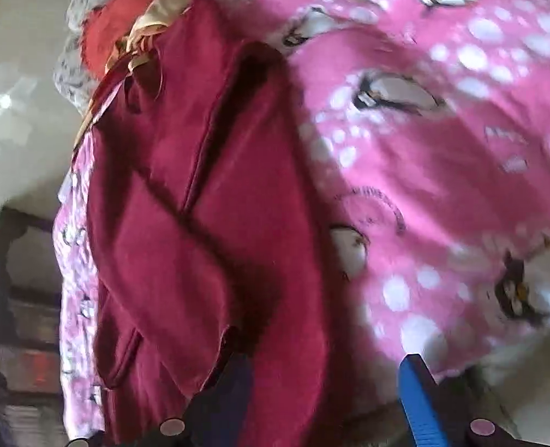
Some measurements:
(1) Guess how far the point at (131, 46) is from the lens. I need it in m.
Solution: 0.527m
(2) Guess how far the point at (139, 141) is from the lens. I need it in m.
Solution: 0.410m
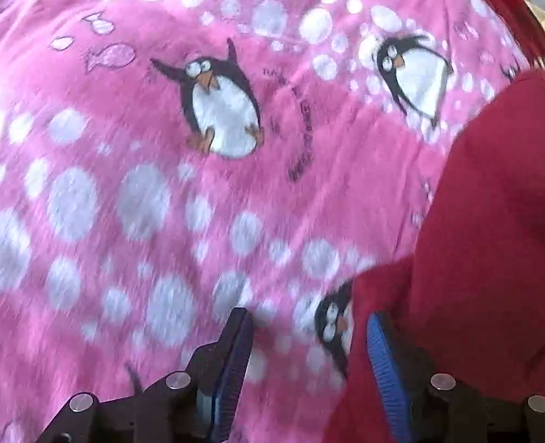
(3) Guess how far the point at (458, 404) is from the lens. I need it in m.
Solution: 0.061m
(4) Guess how far the point at (127, 98) is from the lens. I need it in m.
Solution: 0.105m
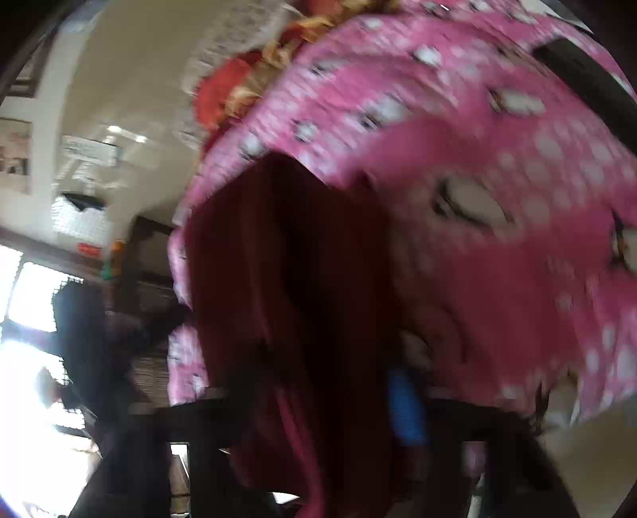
(5) Guess how far the point at (387, 82) is from the lens. I need it in m.
Solution: 0.190m
(6) Guess how far the point at (428, 327) is from the lens. I need it in m.
Solution: 0.131m
